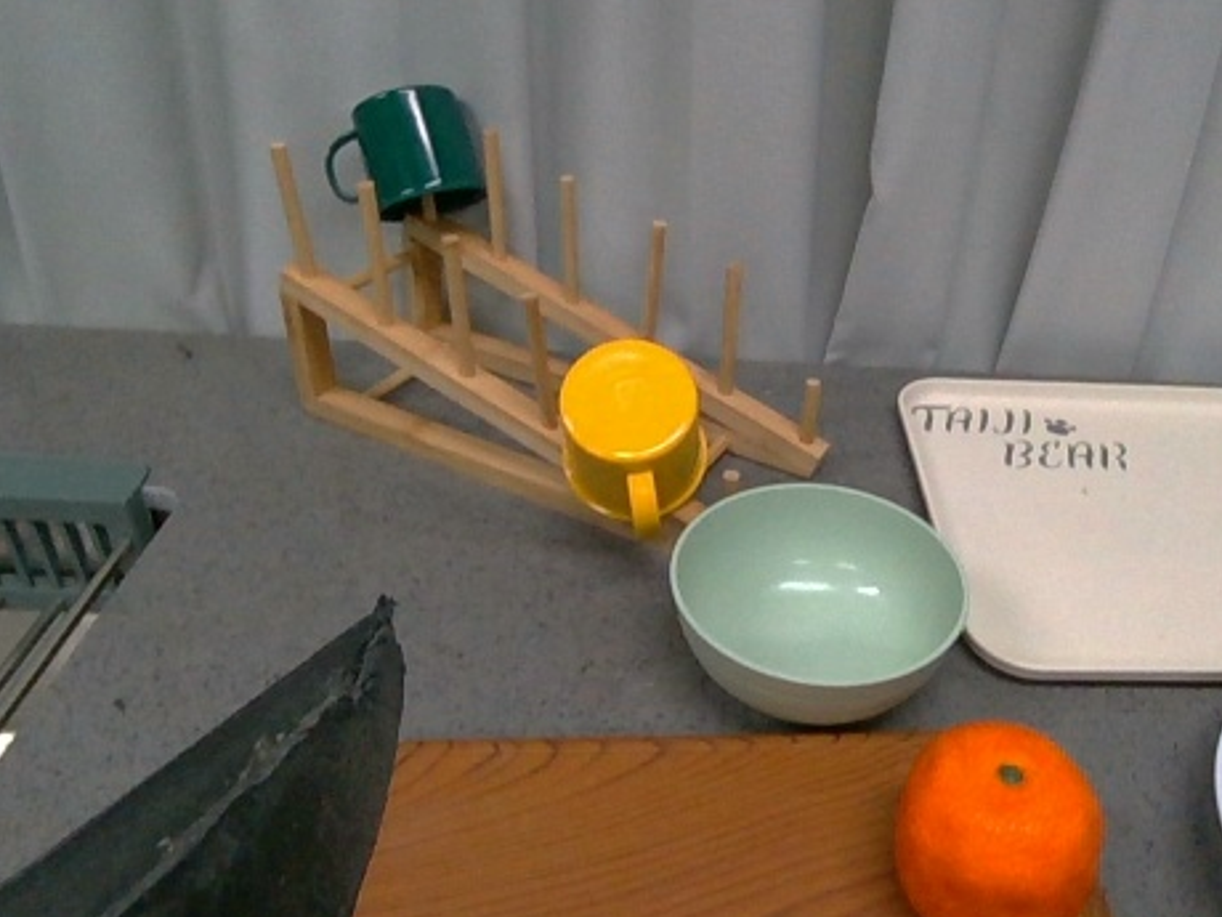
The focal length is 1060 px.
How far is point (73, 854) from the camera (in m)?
0.068
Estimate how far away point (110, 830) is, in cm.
6.9
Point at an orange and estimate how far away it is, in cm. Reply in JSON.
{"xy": [997, 833], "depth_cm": 35.2}
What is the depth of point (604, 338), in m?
0.671
